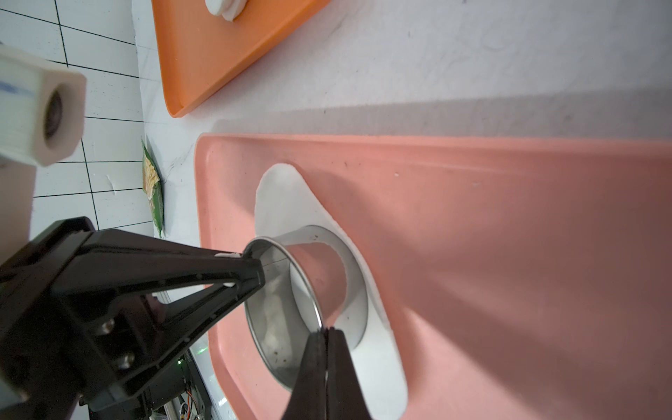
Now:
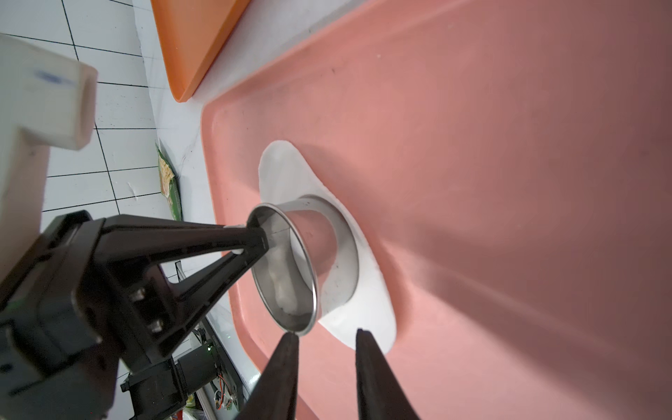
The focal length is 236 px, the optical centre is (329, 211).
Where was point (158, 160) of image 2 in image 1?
[142, 156]
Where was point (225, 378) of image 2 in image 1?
[193, 395]
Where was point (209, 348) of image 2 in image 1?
[180, 361]
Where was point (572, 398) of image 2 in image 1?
out of view
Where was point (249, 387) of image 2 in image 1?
[218, 409]
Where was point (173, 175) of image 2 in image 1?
[158, 179]
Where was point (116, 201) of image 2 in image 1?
[92, 194]
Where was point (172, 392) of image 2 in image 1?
[135, 411]
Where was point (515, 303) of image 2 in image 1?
out of view
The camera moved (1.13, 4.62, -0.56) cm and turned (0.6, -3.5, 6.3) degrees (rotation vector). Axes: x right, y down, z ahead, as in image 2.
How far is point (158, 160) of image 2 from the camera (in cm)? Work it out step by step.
Same point in image 1: (142, 156)
Lens distortion: small
Without the rotation = (142, 156) rotated by (-0.6, 3.5, -6.3) degrees = (160, 180)
Parallax in y = 180 - 160 = 20 px
Pixels from centre = 180 - 211 = -31 px
Depth = (focal length · move down - pixels from centre · move ahead) / parallax = (236 · 4.62 - (-31) · (-0.56)) / 20 = (1090.32 - 17.36) / 20 = 1072.96 / 20 = 53.6 cm
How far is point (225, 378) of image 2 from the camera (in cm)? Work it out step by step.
Same point in image 1: (193, 395)
Lens distortion: small, but non-square pixels can throw off triangulation
Depth by eye ≈ 42.6 cm
